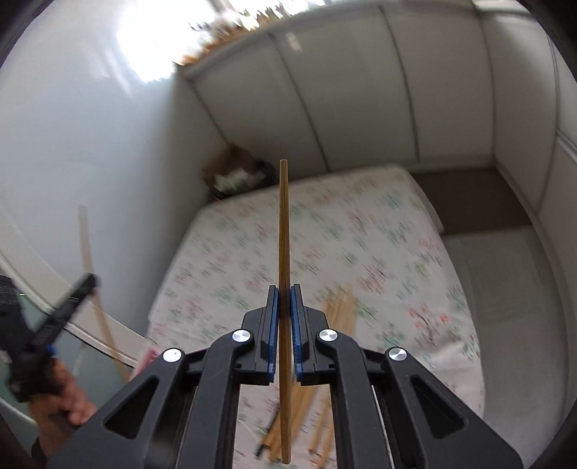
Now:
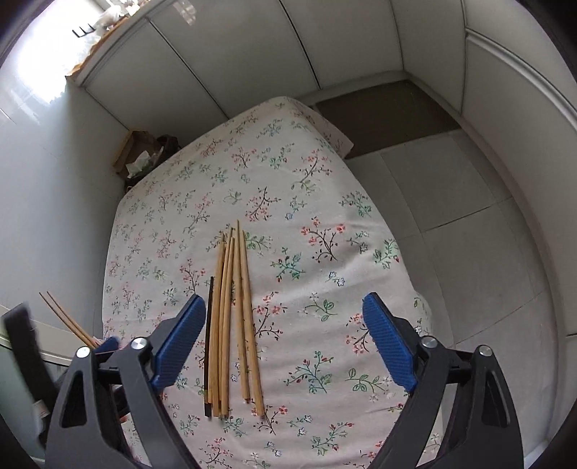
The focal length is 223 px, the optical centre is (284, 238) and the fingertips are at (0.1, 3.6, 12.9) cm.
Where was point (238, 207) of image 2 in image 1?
[351, 271]
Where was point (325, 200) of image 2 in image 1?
[435, 289]
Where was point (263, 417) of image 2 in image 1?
[320, 468]
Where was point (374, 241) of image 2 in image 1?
[465, 335]
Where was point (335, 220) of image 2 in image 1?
[440, 310]
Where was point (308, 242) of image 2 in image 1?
[414, 325]
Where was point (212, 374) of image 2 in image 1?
[282, 421]
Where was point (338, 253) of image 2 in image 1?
[438, 341]
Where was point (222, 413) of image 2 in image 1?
[277, 456]
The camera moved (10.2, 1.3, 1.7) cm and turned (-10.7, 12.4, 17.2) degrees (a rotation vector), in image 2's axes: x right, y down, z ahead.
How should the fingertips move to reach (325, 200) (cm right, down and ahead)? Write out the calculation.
In image 1: (435, 289)
Lens distortion: too large to triangulate
Estimated depth ≈ 27.3 cm
Right of the camera = (x − centre x) × depth ÷ focal length = (325 − 284) × 27.3 ÷ 223 = 5.0 cm
Down from the camera = (y − centre y) × depth ÷ focal length = (200 − 238) × 27.3 ÷ 223 = -4.7 cm
From the fingertips = (right, down, depth) − fingertips = (5.0, -4.7, 27.3) − (0.1, 3.6, 12.9) = (4.9, -8.3, 14.4) cm
Is that point where the fingertips would close? no
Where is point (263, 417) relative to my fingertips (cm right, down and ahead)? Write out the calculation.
In image 1: (320, 468)
Lens distortion: too large to triangulate
Estimated depth ≈ 19.2 cm
Right of the camera ≈ -2.5 cm
Down from the camera ≈ 20.5 cm
From the fingertips = (right, down, depth) − fingertips = (-2.5, 20.5, 19.2) − (0.1, 3.6, 12.9) = (-2.6, 16.9, 6.3) cm
Is that point where the fingertips would close? no
